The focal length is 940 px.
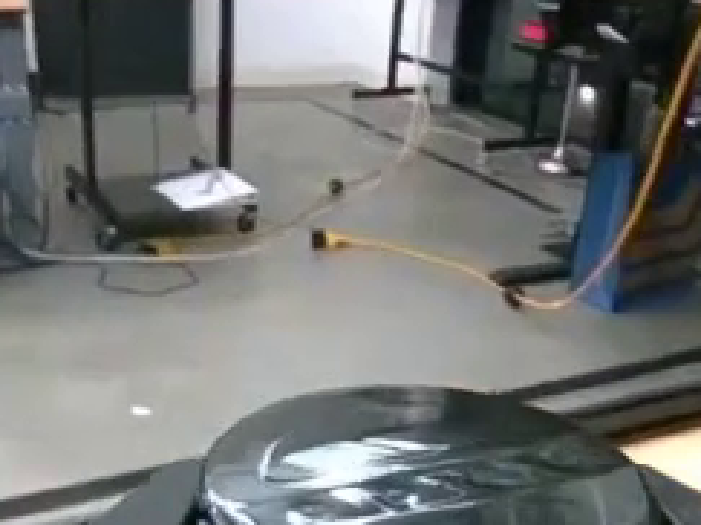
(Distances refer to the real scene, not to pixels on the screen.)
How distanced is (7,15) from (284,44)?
2.454m

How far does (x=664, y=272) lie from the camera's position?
10.783 ft

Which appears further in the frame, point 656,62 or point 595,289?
point 595,289

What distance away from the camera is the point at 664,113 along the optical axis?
111.12 inches

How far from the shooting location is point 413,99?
18.132 ft

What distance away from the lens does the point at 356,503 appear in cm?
8.7

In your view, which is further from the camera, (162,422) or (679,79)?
(679,79)

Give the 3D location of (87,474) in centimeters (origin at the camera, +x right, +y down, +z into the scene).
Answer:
(-56.4, 45.5, 194.7)

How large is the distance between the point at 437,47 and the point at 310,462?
536.3 cm

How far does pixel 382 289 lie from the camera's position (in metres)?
3.110

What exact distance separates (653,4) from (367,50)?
9.346 ft

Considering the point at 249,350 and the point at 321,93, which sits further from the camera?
the point at 321,93

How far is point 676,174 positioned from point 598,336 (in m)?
0.633

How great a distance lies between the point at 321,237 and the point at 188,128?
1020mm

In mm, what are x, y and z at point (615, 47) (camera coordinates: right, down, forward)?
(730, -589, 2695)

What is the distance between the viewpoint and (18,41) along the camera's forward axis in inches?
118.16

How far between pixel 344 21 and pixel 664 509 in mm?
5309

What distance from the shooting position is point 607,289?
10.347ft

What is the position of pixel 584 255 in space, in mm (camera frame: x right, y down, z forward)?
(781, -18, 3210)

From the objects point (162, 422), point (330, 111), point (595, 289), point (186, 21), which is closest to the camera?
point (162, 422)

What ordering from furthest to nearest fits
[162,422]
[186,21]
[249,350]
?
[186,21]
[249,350]
[162,422]

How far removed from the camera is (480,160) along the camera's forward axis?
4.718 metres

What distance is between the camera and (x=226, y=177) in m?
3.703
